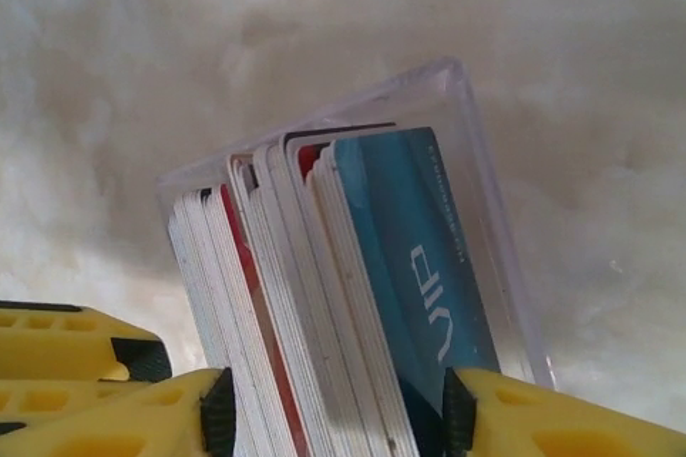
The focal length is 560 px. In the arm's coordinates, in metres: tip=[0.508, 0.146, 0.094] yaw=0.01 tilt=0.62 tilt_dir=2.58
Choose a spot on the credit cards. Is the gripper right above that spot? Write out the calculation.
Credit cards: pixel (350, 308)
Where the gripper would land: (361, 377)
Error right in the picture: about -0.003 m
Error up in the picture: about 0.012 m
Picture right, in the arm's axes = (cos(yaw), sin(yaw)) = (cos(0.01), sin(0.01)) = (1.000, 0.010)
Picture up, in the arm's axes = (-sin(yaw), cos(yaw)) = (-0.010, 1.000)
Move = error right * picture right + error up * picture up = -0.003 * (1.000, 0.010) + 0.012 * (-0.010, 1.000) = (-0.003, 0.012) m
Goal = tip + move = (0.508, 0.146) + (-0.003, 0.012) = (0.505, 0.158) m
Distance to move = sqrt((-0.003)^2 + 0.012^2) = 0.012 m
Lined up (within 0.02 m)? 0.012 < 0.02, so yes
